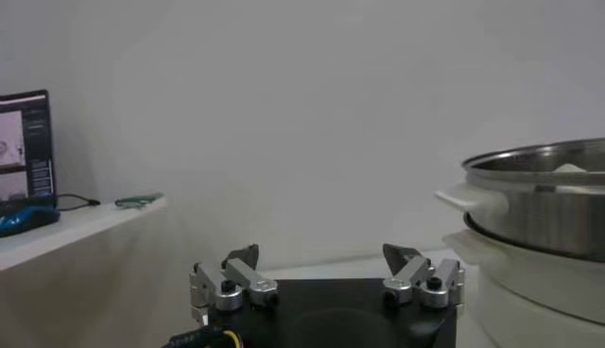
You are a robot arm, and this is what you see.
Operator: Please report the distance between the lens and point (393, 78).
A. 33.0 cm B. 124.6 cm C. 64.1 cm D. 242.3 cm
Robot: C
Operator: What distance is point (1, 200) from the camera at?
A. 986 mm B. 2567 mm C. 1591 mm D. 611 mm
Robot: D
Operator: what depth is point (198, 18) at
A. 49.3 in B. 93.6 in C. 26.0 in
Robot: C
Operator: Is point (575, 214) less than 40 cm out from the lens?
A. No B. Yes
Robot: B
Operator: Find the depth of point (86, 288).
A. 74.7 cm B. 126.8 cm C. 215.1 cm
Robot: A
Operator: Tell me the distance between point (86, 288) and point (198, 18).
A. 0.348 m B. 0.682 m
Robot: B
